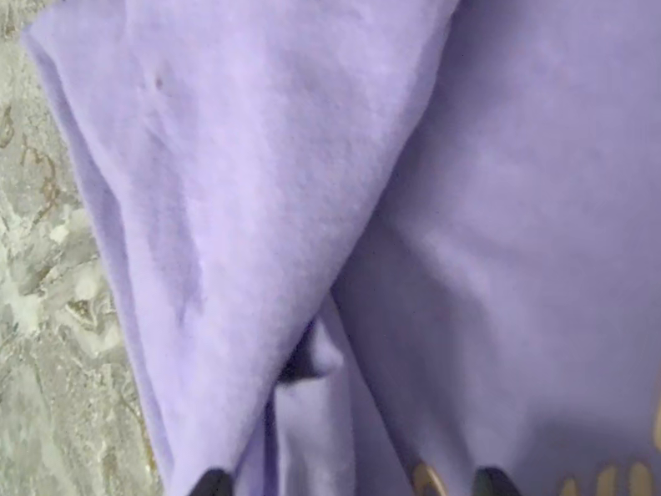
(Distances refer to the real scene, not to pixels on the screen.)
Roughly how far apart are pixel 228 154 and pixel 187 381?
0.152ft

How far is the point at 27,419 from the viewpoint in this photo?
0.21 meters

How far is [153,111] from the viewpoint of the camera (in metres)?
0.13

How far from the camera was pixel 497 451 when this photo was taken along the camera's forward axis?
104 mm

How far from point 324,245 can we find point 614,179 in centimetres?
5.2

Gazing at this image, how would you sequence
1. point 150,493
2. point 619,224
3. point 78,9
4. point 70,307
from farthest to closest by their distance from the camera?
point 70,307 > point 150,493 > point 78,9 > point 619,224

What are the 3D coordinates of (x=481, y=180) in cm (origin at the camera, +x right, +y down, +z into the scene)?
(2.9, -1.2, 10.4)

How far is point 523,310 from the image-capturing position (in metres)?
0.10

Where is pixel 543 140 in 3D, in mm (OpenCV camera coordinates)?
(38, -18, 97)

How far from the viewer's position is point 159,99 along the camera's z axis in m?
0.12

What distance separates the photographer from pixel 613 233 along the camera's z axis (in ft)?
0.30

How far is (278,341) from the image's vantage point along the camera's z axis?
11.1 cm

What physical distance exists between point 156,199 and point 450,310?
0.224 feet

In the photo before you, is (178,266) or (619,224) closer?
(619,224)

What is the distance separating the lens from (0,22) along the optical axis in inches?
9.09

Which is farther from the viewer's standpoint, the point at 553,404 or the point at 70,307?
the point at 70,307

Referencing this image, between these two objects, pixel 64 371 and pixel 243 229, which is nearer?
pixel 243 229

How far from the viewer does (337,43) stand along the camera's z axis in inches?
3.89

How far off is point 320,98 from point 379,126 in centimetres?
1.2

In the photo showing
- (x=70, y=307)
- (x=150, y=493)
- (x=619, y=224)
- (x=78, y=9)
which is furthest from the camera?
(x=70, y=307)

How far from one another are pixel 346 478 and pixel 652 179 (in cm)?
7.4

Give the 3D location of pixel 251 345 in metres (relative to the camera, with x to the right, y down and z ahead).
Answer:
(-0.015, 0.017, 0.112)

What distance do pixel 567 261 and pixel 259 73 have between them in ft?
0.21
